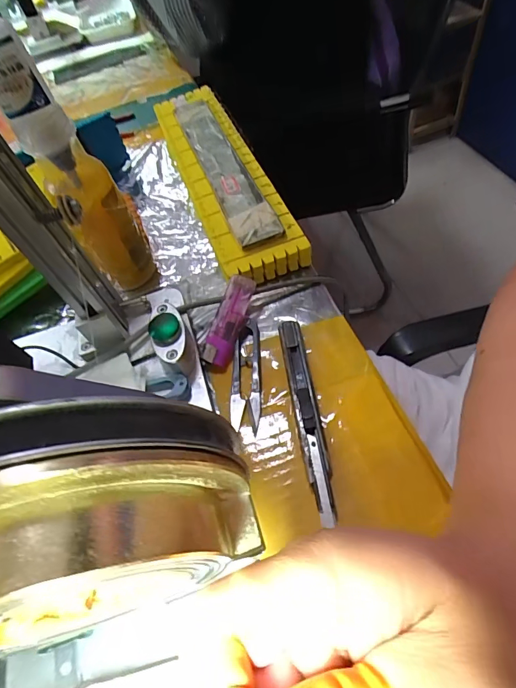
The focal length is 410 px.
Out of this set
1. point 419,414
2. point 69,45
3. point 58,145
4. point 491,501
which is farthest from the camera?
point 69,45

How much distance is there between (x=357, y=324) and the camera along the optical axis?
4.111 ft

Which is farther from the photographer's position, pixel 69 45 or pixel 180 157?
pixel 69 45

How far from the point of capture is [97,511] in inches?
4.02

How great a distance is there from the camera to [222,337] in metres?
0.337

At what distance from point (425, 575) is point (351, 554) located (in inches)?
0.84

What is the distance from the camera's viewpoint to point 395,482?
26.0cm

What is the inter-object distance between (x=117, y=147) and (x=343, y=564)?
21.22 inches

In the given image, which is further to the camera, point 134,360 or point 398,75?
point 398,75

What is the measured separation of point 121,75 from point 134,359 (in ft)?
1.854

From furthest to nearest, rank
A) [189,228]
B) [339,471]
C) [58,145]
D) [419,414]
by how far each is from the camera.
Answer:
[189,228] > [419,414] > [58,145] > [339,471]

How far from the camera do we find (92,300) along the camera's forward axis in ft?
0.991

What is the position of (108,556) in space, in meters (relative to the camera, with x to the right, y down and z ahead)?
(-0.035, 0.049, 0.096)

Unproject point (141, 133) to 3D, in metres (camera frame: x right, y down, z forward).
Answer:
(-0.160, -0.290, 0.563)

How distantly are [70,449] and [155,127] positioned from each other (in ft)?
1.884

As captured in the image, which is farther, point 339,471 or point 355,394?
point 355,394

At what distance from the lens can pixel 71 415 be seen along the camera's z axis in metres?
0.105

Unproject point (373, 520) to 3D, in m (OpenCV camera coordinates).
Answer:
(0.069, 0.106, 0.247)

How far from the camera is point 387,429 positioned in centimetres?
28.6

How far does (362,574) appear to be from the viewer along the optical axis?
121 millimetres

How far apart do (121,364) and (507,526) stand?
266mm

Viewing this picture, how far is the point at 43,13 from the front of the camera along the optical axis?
28.90 inches

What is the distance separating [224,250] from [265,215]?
5.2cm
